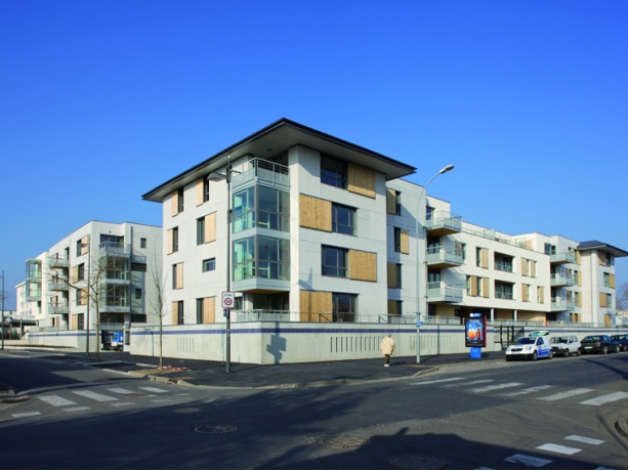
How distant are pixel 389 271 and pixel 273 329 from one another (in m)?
14.5

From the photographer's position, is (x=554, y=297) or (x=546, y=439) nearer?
(x=546, y=439)

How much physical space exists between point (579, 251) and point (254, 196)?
58802 millimetres

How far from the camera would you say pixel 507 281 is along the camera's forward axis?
57.0 meters

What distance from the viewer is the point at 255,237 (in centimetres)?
3152

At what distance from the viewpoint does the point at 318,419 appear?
1114 centimetres

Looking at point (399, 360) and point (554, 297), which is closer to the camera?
point (399, 360)

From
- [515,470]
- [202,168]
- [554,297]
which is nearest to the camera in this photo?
[515,470]

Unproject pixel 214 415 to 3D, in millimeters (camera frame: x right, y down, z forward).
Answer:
(-2142, 3872, 11748)

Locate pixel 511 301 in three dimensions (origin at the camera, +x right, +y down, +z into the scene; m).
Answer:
(20.81, 6.95, 57.68)

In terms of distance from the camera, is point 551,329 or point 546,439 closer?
point 546,439

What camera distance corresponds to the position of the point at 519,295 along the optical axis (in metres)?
59.2

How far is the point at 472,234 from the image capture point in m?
52.3

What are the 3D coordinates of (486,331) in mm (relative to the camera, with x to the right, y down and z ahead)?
(13013, 7242, 41426)

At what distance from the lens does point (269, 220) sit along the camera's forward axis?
106 feet

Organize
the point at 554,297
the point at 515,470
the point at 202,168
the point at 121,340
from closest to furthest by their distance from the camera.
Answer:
the point at 515,470 < the point at 202,168 < the point at 121,340 < the point at 554,297

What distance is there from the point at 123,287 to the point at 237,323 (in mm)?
35242

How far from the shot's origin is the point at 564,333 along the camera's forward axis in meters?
59.5

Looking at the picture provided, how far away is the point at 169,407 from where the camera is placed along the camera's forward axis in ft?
43.0

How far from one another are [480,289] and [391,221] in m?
16.5

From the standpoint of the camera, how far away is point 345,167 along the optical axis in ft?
119

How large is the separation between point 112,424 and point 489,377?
1519 centimetres

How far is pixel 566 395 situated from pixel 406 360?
49.9ft
